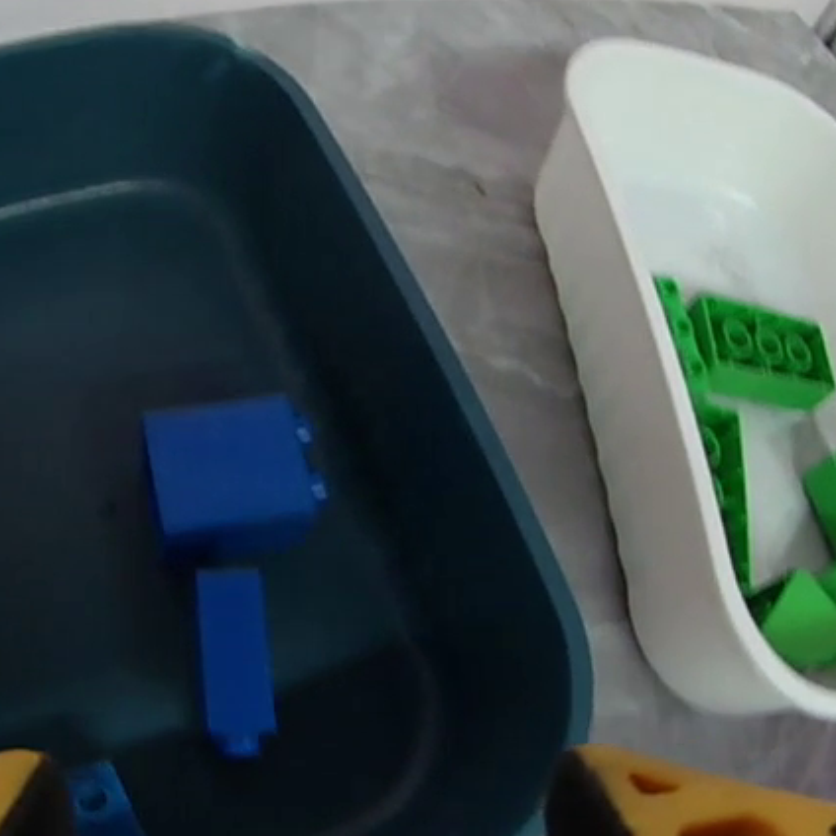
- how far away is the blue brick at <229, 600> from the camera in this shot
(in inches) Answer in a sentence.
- The blue brick at <229, 600> has a depth from the camera of 7.4 inches.
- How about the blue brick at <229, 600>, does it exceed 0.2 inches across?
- yes
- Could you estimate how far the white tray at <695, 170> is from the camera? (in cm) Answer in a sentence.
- Seen from the camera, the white tray at <695, 170> lies at a depth of 32.7 centimetres.
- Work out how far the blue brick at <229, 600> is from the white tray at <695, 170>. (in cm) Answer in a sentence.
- The vector from the blue brick at <229, 600> to the white tray at <695, 170> has a length of 27.3 centimetres.
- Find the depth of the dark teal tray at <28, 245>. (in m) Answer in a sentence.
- The range from the camera to the dark teal tray at <28, 245> is 0.258 metres.
